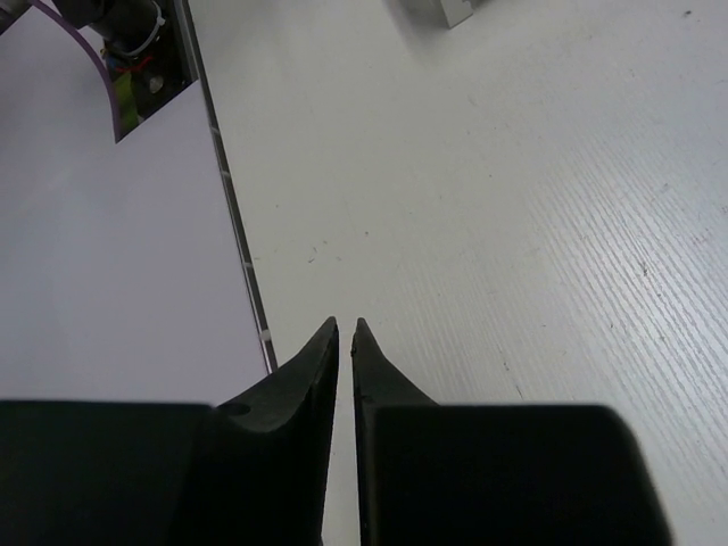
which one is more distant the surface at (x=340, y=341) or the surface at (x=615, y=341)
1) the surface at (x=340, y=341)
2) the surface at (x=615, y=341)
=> 1
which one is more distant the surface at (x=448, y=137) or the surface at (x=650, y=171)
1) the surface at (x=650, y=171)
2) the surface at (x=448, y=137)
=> 2
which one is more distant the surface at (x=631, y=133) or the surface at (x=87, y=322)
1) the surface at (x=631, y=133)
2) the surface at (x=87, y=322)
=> 2
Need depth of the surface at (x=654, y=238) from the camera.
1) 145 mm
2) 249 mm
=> 2
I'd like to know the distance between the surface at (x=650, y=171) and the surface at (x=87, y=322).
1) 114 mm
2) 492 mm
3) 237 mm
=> 2
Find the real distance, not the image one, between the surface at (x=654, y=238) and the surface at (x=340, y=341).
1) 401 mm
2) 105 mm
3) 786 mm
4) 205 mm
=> 4
